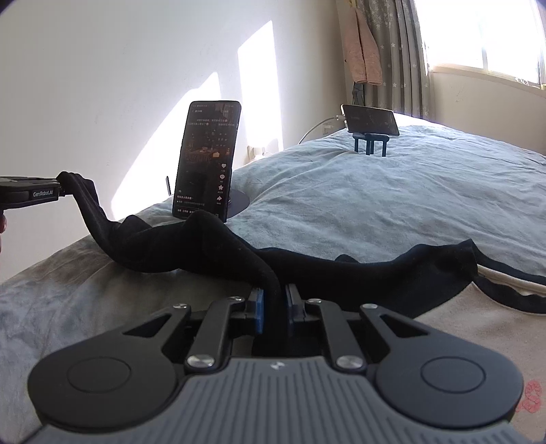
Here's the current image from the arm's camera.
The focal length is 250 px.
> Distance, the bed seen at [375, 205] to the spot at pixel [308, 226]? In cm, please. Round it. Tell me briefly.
Roughly 10 cm in a straight line.
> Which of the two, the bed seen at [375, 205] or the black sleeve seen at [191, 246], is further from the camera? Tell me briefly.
The bed is the farther one.
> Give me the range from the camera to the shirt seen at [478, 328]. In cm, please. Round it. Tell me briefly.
13 cm, roughly.
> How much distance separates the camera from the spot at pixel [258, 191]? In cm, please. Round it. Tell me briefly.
It's about 39 cm away.
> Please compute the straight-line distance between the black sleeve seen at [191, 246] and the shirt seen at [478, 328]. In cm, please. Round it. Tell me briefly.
22 cm or so.
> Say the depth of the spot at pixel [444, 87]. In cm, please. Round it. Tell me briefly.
Its depth is about 158 cm.
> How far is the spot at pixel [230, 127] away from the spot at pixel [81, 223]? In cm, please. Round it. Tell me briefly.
It's about 78 cm.
